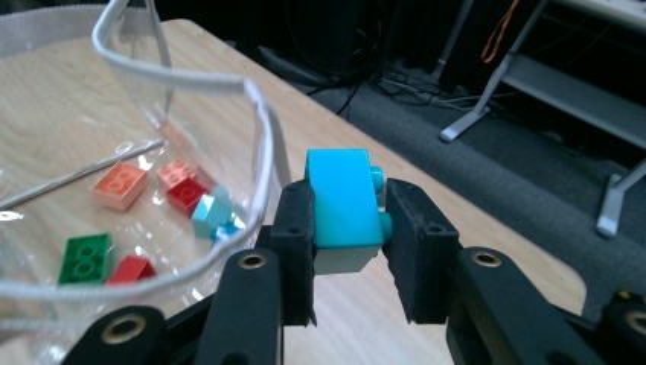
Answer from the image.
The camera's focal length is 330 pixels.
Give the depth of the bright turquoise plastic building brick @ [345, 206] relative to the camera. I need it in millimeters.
97 mm
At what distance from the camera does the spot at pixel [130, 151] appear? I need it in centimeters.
39.4 cm
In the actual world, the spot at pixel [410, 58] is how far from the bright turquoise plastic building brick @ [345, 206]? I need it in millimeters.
2247 mm
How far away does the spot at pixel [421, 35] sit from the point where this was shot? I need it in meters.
2.009 m
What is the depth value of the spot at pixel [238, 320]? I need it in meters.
0.053 m
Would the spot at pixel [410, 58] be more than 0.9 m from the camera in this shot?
yes
